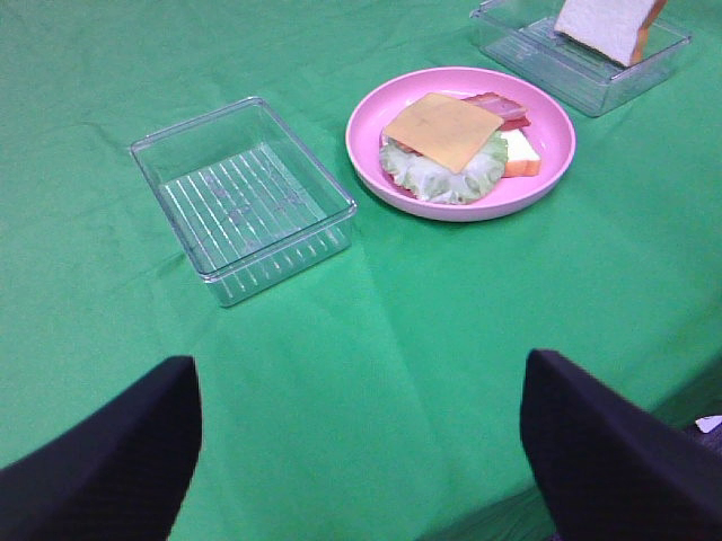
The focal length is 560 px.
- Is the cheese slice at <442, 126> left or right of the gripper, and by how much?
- right by 8.4 cm
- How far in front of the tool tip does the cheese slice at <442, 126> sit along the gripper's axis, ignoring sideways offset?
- 42.1 cm
